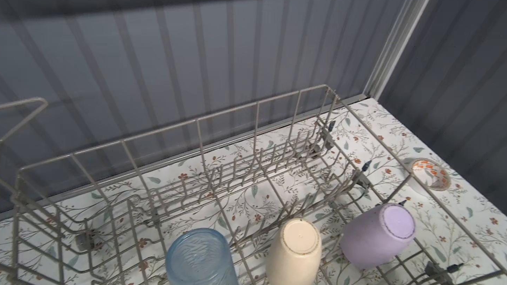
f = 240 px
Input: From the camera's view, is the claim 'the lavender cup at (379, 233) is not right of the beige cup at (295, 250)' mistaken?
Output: yes
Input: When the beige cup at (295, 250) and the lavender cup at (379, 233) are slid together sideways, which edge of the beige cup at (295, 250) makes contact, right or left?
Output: right
